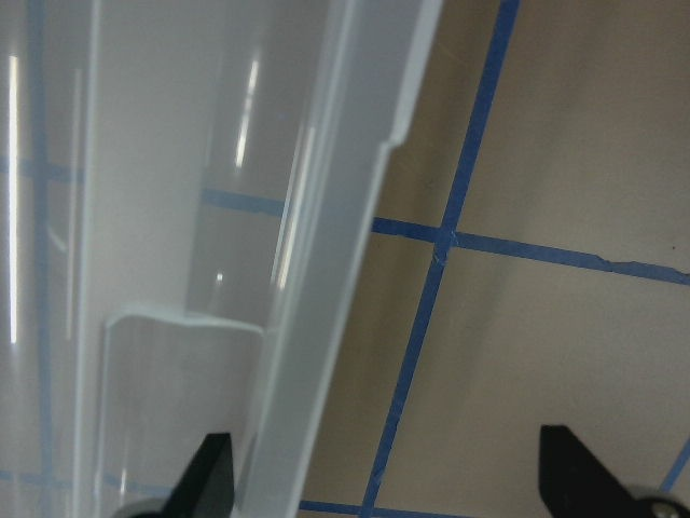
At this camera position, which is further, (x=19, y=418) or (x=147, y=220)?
(x=19, y=418)

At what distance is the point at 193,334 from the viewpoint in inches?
12.89

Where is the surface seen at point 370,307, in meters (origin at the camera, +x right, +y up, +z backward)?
(0.015, -0.032, -0.331)

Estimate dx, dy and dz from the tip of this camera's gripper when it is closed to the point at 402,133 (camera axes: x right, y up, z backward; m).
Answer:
(0.020, 0.130, -0.127)

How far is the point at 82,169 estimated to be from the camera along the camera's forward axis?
0.287 metres

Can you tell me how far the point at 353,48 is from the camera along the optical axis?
269 mm

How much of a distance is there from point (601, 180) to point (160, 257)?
27.4 cm

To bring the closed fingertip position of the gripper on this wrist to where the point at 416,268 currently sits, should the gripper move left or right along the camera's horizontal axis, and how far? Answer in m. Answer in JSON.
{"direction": "right", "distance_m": 0.033}

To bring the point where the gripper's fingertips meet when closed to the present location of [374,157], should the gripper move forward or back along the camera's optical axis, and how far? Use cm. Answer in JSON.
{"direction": "forward", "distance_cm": 13.2}

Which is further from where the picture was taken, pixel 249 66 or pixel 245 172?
pixel 245 172

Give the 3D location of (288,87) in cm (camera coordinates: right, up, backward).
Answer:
(-3.2, 9.4, -27.6)

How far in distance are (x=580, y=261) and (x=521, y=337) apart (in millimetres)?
64

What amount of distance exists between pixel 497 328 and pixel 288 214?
16.1 cm

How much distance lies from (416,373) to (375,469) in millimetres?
92

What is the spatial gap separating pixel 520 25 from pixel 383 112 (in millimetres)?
85

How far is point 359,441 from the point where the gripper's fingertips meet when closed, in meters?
0.229

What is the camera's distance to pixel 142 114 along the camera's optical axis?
0.910 ft

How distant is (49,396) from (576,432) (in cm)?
38.4

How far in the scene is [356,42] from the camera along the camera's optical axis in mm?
268

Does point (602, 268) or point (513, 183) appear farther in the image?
point (602, 268)

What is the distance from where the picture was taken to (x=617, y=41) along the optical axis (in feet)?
0.896

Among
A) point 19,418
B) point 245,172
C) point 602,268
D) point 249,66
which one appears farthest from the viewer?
point 19,418

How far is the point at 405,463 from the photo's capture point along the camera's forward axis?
386 millimetres

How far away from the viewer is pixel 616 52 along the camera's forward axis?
0.275m

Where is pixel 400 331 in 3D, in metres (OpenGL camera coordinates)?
(0.036, -0.049, -0.339)

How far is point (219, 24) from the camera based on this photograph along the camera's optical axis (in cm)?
26.2

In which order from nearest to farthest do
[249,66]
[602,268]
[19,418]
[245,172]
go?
[249,66] < [245,172] < [602,268] < [19,418]
